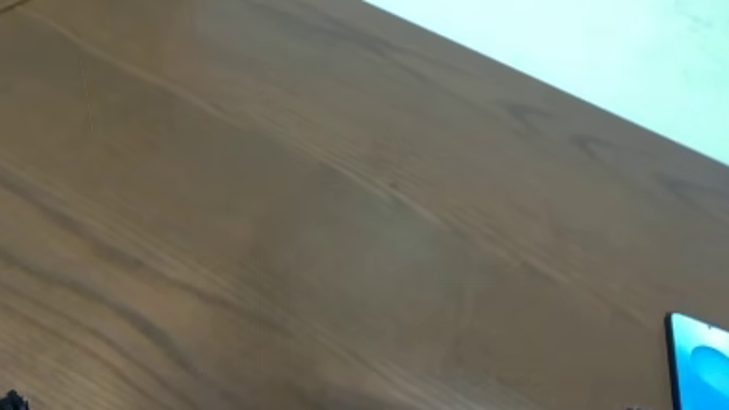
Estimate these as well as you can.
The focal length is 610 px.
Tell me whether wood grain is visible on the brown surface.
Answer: Yes, it is.
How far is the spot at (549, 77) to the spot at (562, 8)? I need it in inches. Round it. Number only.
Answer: 4
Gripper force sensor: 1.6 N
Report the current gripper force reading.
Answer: The gripper force reading is 1.6 N.
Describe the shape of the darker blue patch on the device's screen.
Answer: Rounded, like a circle or oval.
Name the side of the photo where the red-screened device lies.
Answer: The device at the right edge has a blue screen, not a red one.
